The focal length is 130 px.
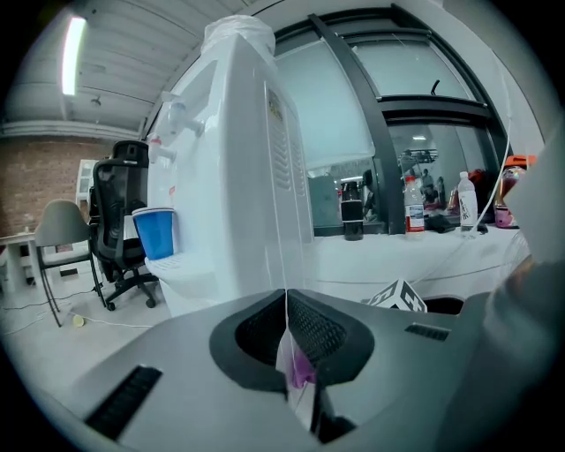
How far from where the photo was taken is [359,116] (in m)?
0.57

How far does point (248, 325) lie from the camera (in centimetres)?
6.3

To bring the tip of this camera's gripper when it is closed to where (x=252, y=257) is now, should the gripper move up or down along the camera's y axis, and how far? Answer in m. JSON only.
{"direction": "up", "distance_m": 0.021}

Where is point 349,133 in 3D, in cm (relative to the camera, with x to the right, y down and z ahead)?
(36.8, -51.7, 62.3)

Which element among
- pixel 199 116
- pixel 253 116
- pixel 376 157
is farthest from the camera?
pixel 376 157

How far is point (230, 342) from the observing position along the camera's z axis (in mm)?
44

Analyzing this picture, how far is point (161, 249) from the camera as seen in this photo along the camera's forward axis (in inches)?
6.69

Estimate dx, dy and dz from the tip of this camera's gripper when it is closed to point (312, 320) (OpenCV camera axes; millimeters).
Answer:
(10, 8, -36)

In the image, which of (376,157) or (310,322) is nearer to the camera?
(310,322)

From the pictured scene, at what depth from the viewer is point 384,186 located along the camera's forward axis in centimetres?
51.9

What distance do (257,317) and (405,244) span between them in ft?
1.74

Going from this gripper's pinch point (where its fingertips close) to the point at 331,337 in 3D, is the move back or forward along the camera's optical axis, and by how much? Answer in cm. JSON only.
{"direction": "back", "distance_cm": 5.1}

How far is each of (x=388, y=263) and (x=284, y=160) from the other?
408 millimetres

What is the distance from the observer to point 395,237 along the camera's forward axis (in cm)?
46.5

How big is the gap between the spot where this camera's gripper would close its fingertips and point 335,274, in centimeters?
34.4

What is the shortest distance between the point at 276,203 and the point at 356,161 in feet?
2.30

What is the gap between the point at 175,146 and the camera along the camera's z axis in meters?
0.21

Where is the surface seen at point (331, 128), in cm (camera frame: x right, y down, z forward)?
(28.1, -57.3, 66.3)

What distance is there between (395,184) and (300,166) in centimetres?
49.6

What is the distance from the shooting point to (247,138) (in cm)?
13.0

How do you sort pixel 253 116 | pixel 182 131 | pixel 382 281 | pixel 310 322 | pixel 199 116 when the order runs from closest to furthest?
pixel 310 322
pixel 253 116
pixel 199 116
pixel 182 131
pixel 382 281

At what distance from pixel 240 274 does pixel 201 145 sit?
19.1cm

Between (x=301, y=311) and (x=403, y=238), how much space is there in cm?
56.5

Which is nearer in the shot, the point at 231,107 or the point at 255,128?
the point at 231,107

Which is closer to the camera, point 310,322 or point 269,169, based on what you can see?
point 310,322

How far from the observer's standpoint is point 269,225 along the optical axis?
6.07 inches

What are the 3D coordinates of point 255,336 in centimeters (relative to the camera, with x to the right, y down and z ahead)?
(-1.7, 6.9, 6.7)
